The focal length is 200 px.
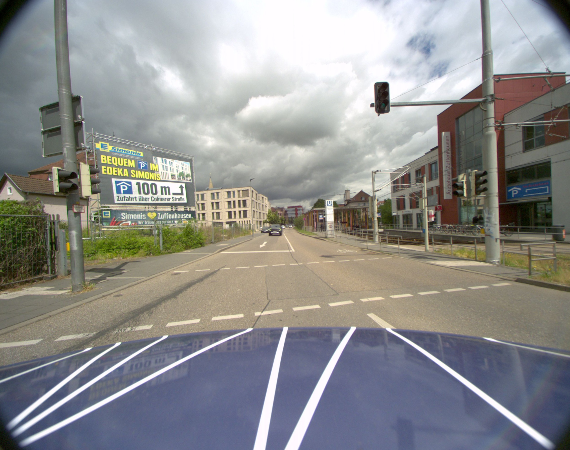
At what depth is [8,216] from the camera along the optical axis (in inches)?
215

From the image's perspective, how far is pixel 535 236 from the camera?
53.8 ft

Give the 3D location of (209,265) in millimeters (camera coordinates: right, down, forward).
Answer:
(-3360, 1671, 8739)

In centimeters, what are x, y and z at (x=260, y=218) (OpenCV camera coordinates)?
(-978, -349, 7649)

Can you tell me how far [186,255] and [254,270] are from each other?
5.94 m

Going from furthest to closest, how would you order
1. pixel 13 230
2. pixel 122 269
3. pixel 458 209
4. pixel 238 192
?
pixel 238 192, pixel 458 209, pixel 122 269, pixel 13 230

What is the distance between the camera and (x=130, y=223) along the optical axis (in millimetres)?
13399

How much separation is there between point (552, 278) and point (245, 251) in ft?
40.4

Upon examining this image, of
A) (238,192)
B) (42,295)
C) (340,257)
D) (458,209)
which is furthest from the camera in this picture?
(238,192)

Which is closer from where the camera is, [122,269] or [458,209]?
[122,269]

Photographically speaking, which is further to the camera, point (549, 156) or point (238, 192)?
point (238, 192)

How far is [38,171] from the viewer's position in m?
29.1

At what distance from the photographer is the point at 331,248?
1378cm

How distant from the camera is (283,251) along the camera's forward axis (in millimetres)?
12647

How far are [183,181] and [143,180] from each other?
2.78 m

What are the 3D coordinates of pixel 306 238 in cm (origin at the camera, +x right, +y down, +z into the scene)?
(236, 136, 2385)

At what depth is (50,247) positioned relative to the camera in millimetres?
6415

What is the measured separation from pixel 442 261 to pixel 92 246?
58.7 ft

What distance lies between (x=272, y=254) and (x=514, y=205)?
2677 cm

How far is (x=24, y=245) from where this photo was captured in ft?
18.5

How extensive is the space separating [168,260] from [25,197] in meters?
18.3

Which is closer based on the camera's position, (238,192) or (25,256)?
(25,256)

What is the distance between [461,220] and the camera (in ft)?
84.5
